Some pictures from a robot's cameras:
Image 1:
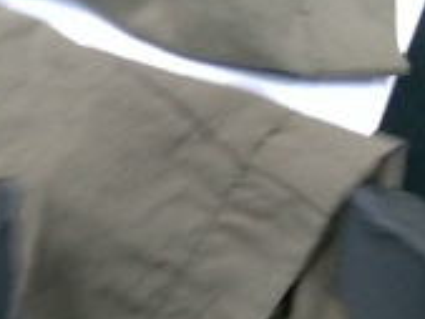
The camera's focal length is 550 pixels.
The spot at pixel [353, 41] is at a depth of 0.151 m.
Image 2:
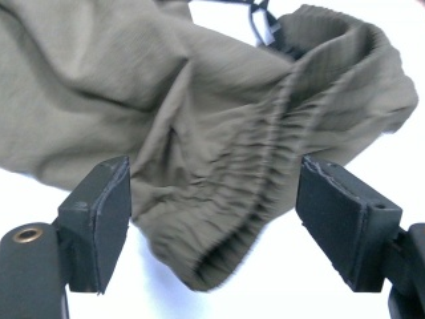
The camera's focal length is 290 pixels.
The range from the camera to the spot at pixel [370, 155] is 0.241 m.
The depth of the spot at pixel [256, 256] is 0.178 m.
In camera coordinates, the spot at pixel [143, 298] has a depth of 0.149 m.
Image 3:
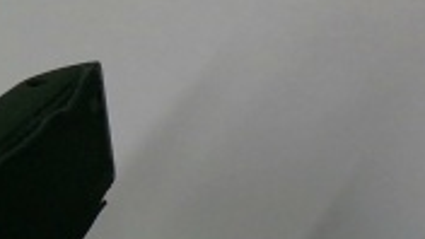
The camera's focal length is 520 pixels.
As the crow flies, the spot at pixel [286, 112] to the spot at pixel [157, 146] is 0.044 m.
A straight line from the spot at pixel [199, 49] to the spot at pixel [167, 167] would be 0.046 m long.
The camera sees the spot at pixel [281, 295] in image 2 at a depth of 0.172 m.
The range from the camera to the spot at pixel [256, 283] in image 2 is 0.171 m.
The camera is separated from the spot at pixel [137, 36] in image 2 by 0.187 m.
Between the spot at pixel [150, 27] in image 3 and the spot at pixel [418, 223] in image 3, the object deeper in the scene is the spot at pixel [150, 27] in image 3.
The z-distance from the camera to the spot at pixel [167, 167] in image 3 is 0.179 m.
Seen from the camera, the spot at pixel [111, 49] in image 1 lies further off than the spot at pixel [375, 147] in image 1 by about 0.034 m.
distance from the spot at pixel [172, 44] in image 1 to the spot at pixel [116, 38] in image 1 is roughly 0.016 m
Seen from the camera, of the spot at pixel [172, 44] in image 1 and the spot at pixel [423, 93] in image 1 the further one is the spot at pixel [423, 93] in image 1.
